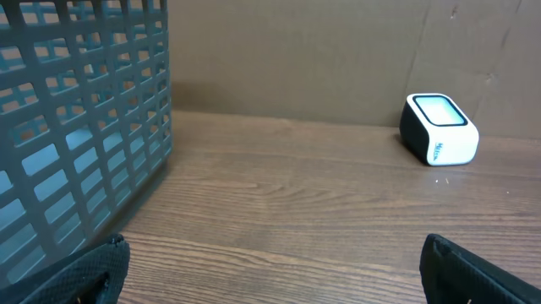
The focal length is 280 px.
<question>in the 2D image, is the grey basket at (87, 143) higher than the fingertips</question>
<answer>yes</answer>
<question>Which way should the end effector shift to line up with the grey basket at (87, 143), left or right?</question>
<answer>left</answer>
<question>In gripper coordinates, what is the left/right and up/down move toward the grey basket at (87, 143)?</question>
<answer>left: 0.159 m / down: 0.024 m</answer>
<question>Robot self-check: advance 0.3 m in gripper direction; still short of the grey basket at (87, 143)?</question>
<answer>no</answer>
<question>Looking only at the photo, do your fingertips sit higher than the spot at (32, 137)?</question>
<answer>no</answer>
